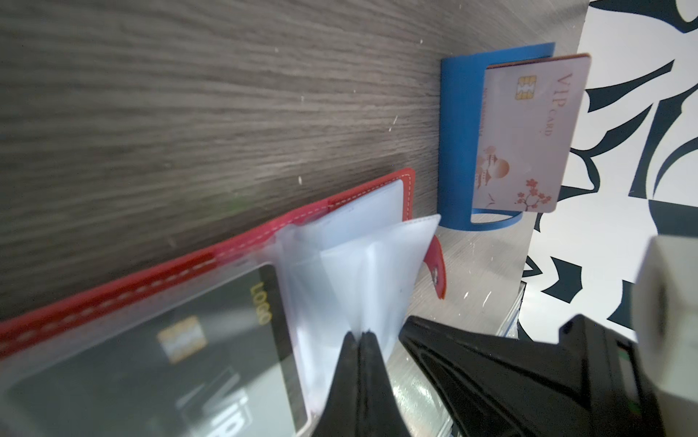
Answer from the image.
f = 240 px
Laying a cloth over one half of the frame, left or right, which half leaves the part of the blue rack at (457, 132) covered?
right

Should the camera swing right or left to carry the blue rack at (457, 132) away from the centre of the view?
left

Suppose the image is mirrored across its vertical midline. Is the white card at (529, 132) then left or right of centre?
left

